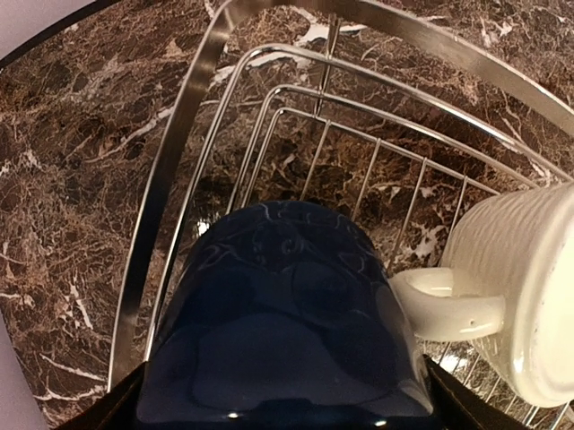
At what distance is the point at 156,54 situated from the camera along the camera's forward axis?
7.57 inches

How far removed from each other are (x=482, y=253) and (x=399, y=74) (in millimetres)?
127

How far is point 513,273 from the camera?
9.9cm

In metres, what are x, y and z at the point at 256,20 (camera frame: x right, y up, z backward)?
(-0.016, 0.138, -0.186)

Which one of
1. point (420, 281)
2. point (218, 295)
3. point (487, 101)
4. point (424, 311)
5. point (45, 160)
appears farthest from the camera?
point (45, 160)

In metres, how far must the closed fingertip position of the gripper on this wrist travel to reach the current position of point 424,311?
0.067

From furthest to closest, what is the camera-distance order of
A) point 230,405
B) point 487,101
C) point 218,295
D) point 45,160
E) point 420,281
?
point 45,160 > point 487,101 > point 420,281 > point 218,295 > point 230,405

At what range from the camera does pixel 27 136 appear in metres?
0.204

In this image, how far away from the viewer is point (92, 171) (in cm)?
20.0

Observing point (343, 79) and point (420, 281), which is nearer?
point (420, 281)

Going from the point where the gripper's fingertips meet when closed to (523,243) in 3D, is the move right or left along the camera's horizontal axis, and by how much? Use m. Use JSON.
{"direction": "right", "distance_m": 0.098}

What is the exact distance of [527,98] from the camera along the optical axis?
0.268 feet

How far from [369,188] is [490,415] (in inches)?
5.97

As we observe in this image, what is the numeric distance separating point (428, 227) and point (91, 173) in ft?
0.796

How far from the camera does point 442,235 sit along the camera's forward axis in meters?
0.186

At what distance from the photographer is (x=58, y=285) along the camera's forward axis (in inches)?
8.16

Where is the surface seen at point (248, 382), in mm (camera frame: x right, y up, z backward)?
(-6, -30, -51)

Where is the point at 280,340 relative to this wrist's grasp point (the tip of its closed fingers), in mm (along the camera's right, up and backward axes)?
(-2, 29, 35)

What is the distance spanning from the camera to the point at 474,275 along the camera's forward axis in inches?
5.13

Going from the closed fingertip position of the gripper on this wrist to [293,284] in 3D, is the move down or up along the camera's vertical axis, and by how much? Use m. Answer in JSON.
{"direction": "up", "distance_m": 0.038}

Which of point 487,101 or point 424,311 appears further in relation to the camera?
point 487,101

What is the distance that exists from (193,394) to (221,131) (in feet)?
0.553

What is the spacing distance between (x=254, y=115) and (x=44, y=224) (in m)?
0.195

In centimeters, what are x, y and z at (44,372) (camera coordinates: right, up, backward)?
(-23.3, -15.5, -21.5)

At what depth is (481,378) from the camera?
187 mm

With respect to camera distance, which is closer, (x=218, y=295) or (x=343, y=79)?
(x=218, y=295)

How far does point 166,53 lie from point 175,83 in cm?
2.8
